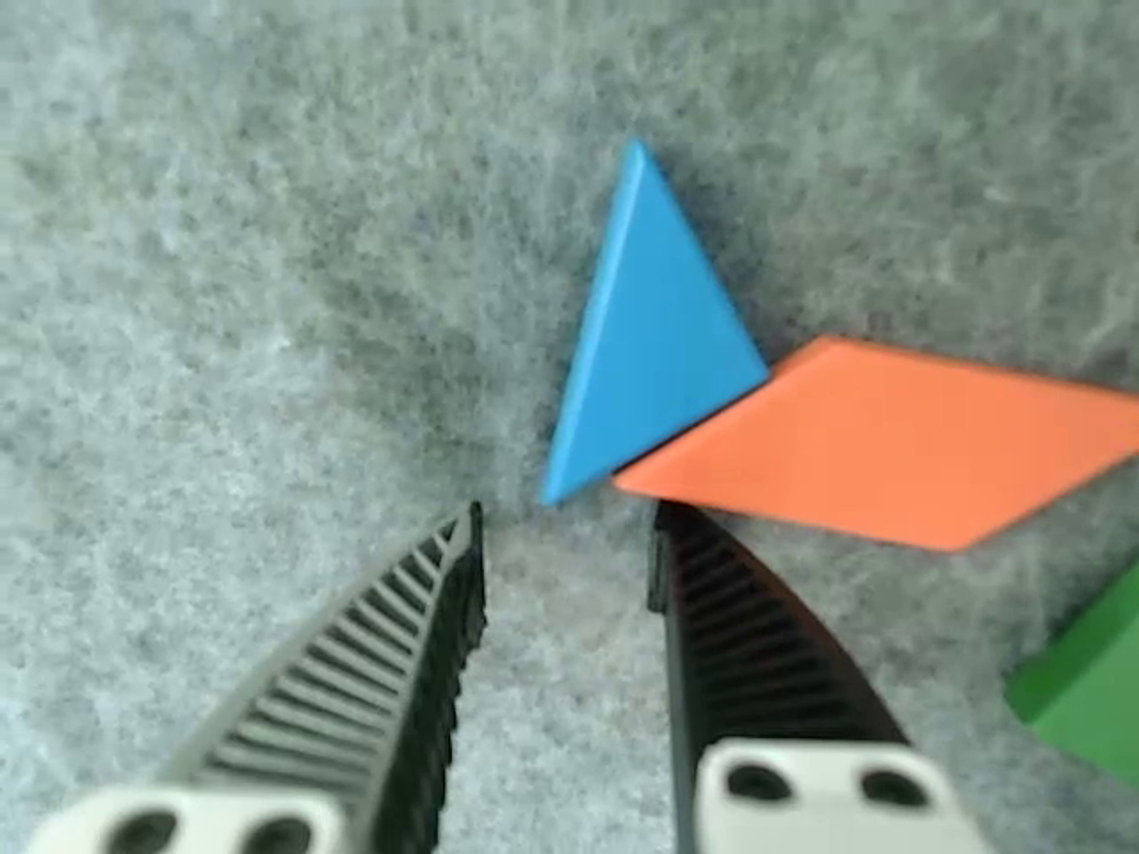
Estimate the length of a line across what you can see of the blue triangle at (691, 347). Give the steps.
Physical span ≈ 2.4 cm
Edges: (583, 320), (768, 367)
Apparent span = √((768 − 583)² + (367 − 320)²) = 191 px
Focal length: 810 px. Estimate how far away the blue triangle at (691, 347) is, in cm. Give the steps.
Distance from the camera = focal length × physical span ÷ apparent span = 810 × 2.4 ÷ 191 = 10.2 cm
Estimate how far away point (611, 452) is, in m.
0.106
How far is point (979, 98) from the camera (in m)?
0.098
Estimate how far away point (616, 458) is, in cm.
10.6
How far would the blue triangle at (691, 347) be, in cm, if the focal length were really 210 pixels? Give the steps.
Distance from the camera = focal length × physical span ÷ apparent span = 210 × 2.4 ÷ 191 = 2.6 cm
